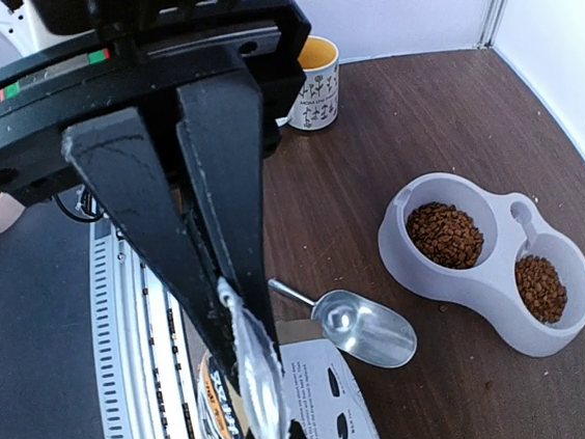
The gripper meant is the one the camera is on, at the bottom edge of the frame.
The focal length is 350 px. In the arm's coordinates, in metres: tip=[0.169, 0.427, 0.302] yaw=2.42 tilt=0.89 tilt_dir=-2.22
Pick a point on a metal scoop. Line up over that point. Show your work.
Metal scoop: at (365, 329)
Where the gripper would land: (300, 419)
Offset right in the image ≈ 0.069 m
Offset up in the image ≈ 0.086 m
Image right, in the arm's axes = (cos(yaw), sin(yaw)) = (cos(2.42), sin(2.42)) = (-0.751, 0.661)
Image up, in the arm's axes = (-sin(yaw), cos(yaw)) = (-0.661, -0.751)
Move = offset right · image right + offset up · image up = 0.069 · (-0.751, 0.661) + 0.086 · (-0.661, -0.751) = (-0.109, -0.019) m
New position = tip + move = (0.169, 0.427) + (-0.109, -0.019) = (0.060, 0.408) m
Distance to move = √((-0.109)² + (-0.019)²) = 0.111 m
Lined up before moving (within 0.02 m)? 0.111 ≥ 0.02, so no
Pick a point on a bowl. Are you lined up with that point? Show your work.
Bowl: at (516, 230)
Where the gripper would land: (300, 419)
Offset right in the image ≈ 0.271 m
Offset up in the image ≈ 0.180 m
Image right, in the arm's axes = (cos(yaw), sin(yaw)) = (cos(2.42), sin(2.42)) = (-0.751, 0.661)
Image up, in the arm's axes = (-sin(yaw), cos(yaw)) = (-0.661, -0.751)
Move = offset right · image right + offset up · image up = 0.271 · (-0.751, 0.661) + 0.180 · (-0.661, -0.751) = (-0.323, 0.044) m
New position = tip + move = (0.169, 0.427) + (-0.323, 0.044) = (-0.154, 0.471) m
Distance to move = √((-0.323)² + 0.044²) = 0.326 m
Lined up (within 0.02 m)? 0.326 ≥ 0.02, so no
